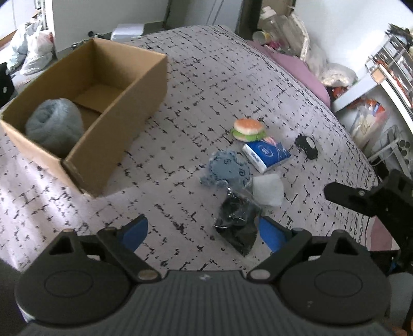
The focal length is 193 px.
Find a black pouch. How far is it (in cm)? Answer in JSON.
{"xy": [238, 222], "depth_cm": 20.9}
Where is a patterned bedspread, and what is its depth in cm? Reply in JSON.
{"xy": [206, 85], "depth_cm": 35.5}
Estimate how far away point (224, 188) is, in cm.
25.7
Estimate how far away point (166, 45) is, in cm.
38.0
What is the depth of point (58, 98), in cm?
21.9
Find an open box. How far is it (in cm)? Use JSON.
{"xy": [134, 103], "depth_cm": 20.2}
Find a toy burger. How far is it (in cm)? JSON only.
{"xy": [249, 129], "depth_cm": 27.8}
